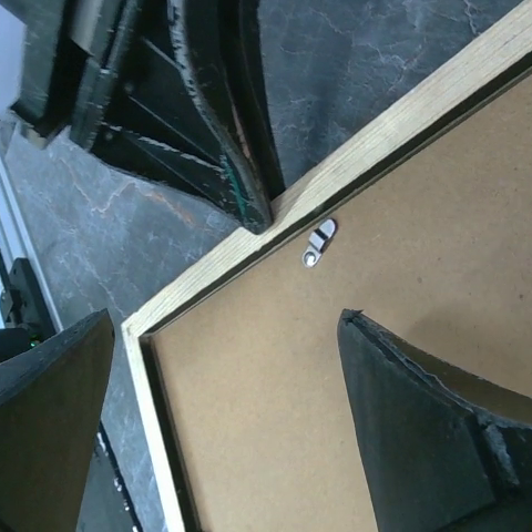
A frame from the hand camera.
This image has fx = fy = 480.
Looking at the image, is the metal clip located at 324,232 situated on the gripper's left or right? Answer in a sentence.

To bring the tool in line with the metal clip located at 324,232, nudge it right.

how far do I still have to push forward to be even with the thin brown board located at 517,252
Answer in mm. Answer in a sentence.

Measured along the approach axis, the fingertips are short of the thin brown board located at 517,252 by 15 millimetres.

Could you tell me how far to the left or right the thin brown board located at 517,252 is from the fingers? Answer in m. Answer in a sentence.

Centering the tool tip on the thin brown board located at 517,252 calls for a sideways translation of 0.091 metres right.

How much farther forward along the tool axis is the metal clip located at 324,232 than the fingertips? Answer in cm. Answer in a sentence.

Looking down the gripper's axis, the fingertips are behind the metal clip located at 324,232 by 5.3 centimetres.

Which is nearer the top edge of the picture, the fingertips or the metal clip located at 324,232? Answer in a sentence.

The metal clip located at 324,232 is nearer the top of the picture than the fingertips.

